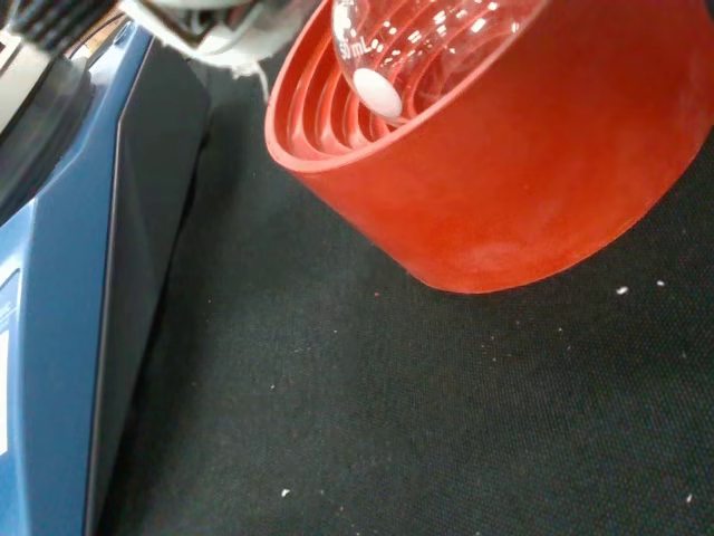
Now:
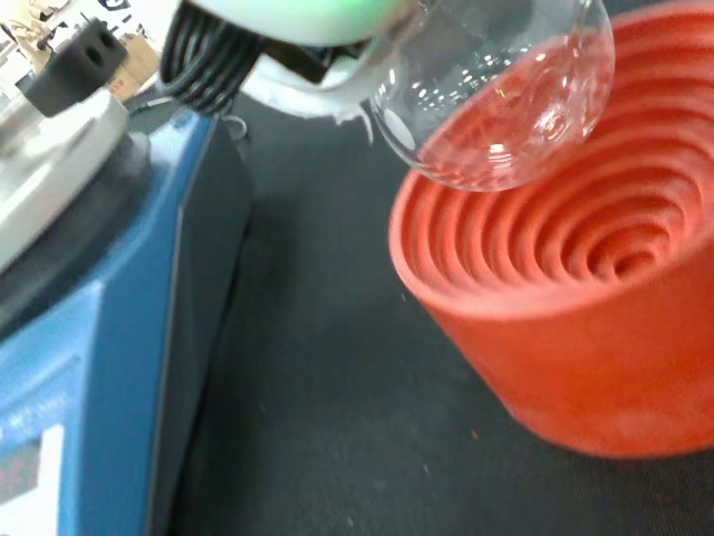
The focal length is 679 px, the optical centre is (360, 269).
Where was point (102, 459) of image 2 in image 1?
[49, 355]
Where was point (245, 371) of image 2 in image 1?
[198, 271]
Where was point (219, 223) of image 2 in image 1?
[168, 135]
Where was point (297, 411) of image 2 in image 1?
[237, 299]
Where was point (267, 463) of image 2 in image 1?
[211, 349]
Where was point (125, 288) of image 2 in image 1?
[63, 201]
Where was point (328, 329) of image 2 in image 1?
[266, 222]
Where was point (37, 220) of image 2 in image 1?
out of view
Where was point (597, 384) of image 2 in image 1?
[440, 222]
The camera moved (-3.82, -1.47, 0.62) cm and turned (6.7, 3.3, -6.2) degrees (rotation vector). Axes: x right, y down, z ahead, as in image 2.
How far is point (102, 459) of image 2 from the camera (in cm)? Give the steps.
Match in image 1: (49, 355)
Lens distortion: small
With the camera's turn undone = (49, 355) rotated by (-6.7, -3.3, 6.2) degrees = (-19, 403)
Disparity in x = -19 - 102 = -121 px
Pixels from centre = -19 - 360 = -379 px
Depth = (focal length · move right - pixels from centre · move ahead) / disparity = (679 · (-3.82) - (-379) · 0.62) / (-121) = (-2593.78 - (-234.98)) / (-121) = -2358.8 / (-121) = 19.5 cm
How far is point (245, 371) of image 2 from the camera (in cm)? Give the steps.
Match in image 1: (198, 271)
Lens distortion: small
With the camera's turn undone = (198, 271) rotated by (-6.7, -3.3, 6.2) degrees = (151, 331)
Disparity in x = 151 - 245 = -94 px
Pixels from centre = 151 - 360 = -209 px
Depth = (focal length · move right - pixels from centre · move ahead) / disparity = (679 · (-3.82) - (-209) · 0.62) / (-94) = (-2593.78 - (-129.58)) / (-94) = -2464.2 / (-94) = 26.2 cm
